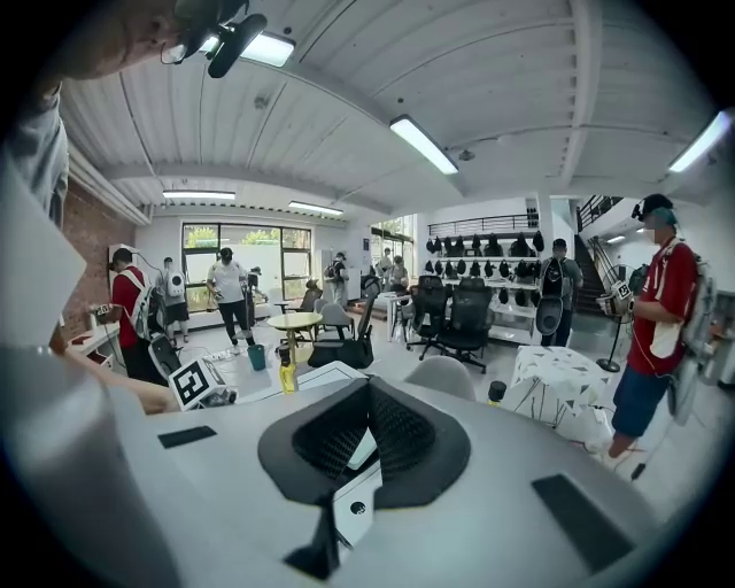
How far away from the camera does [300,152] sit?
191.2cm

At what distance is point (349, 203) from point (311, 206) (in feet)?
2.737

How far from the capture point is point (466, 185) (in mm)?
2752

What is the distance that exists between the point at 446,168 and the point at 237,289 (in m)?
3.320

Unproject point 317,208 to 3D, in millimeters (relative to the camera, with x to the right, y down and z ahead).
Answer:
(-1008, -1758, 3191)

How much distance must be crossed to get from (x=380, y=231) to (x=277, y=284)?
3525mm

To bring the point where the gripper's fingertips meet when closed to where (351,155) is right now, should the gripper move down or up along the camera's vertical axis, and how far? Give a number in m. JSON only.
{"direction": "up", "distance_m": 2.077}

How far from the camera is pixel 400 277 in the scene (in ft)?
11.231

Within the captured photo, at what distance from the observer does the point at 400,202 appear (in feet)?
12.853

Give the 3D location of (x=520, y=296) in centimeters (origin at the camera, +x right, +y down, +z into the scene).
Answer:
(231.9, 1.2, 213.3)

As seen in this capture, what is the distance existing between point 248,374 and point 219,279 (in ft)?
4.540

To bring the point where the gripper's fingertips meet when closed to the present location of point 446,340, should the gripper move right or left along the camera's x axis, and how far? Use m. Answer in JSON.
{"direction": "right", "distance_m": 0.904}

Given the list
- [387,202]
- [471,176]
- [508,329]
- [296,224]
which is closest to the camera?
[471,176]

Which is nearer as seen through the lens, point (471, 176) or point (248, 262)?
point (471, 176)

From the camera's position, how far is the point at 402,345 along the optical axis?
2759 mm

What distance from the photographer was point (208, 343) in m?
2.592

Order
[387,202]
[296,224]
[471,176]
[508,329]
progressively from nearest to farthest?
[471,176]
[508,329]
[387,202]
[296,224]

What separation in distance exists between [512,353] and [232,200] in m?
6.193

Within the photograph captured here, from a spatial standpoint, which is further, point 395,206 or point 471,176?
point 395,206

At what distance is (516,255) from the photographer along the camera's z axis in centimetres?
215.4

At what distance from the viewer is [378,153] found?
2054 mm

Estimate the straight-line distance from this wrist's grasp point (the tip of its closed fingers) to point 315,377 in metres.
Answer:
0.686

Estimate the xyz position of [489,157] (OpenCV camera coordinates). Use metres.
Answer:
(1.774, -2.012, 1.812)

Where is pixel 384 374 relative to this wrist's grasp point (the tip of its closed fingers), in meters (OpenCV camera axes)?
(0.201, 0.889, 1.852)

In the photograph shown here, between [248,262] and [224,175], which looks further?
[248,262]

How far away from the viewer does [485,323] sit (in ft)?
6.461

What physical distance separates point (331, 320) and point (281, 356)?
1.745 m
